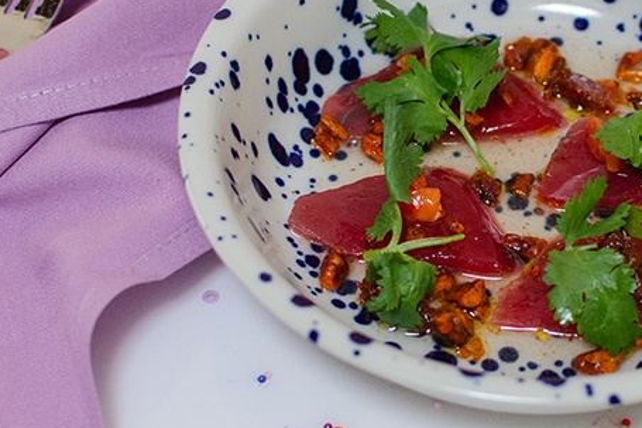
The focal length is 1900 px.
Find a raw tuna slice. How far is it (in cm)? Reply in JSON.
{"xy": [494, 115], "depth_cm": 52.7}
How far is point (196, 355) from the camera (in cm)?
49.1
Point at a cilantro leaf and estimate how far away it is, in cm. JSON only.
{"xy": [596, 273], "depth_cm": 46.3}
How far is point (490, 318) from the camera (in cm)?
47.8
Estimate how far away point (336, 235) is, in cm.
49.2
